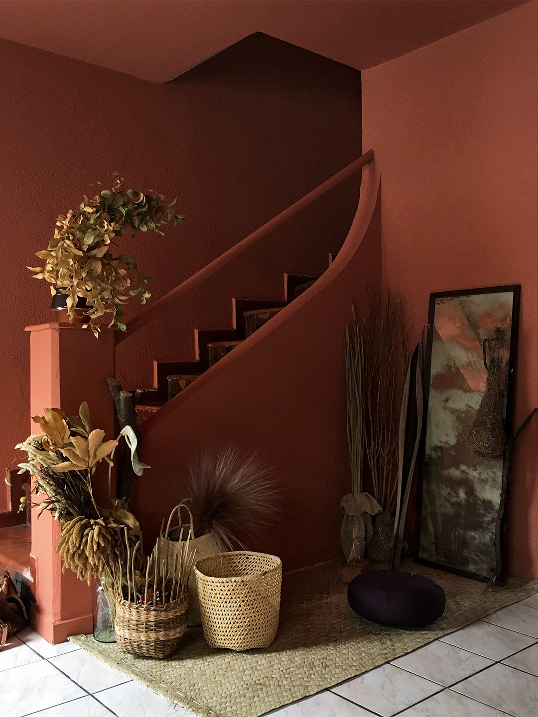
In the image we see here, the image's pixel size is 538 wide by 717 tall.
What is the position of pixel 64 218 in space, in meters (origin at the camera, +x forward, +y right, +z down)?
(2.73, -0.81, -0.56)

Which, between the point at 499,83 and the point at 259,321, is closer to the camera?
the point at 499,83

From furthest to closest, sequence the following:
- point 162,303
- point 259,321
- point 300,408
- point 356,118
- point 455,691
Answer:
point 356,118
point 259,321
point 300,408
point 162,303
point 455,691

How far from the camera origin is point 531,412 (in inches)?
132

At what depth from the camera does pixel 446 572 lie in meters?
3.52

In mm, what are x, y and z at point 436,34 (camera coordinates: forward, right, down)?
(3678, 893, -1732)

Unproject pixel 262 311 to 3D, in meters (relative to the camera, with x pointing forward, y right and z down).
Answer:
(4.65, -0.05, -0.31)

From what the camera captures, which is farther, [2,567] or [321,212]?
[321,212]

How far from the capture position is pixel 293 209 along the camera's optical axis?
376cm

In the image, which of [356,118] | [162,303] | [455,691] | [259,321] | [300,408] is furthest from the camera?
[356,118]

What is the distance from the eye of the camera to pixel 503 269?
11.4ft

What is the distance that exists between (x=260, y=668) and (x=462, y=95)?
2.95 m

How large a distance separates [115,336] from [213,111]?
7.77 feet

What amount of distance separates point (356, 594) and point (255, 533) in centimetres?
72

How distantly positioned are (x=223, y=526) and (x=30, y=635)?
0.91m

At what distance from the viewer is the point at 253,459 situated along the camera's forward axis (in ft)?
11.4

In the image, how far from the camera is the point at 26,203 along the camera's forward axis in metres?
3.77

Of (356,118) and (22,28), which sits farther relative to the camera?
(356,118)

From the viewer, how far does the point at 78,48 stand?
3793mm

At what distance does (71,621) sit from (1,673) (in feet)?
1.18

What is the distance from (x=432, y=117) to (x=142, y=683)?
3.12m

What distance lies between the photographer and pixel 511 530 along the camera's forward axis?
3.44 metres

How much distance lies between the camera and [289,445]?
11.9ft
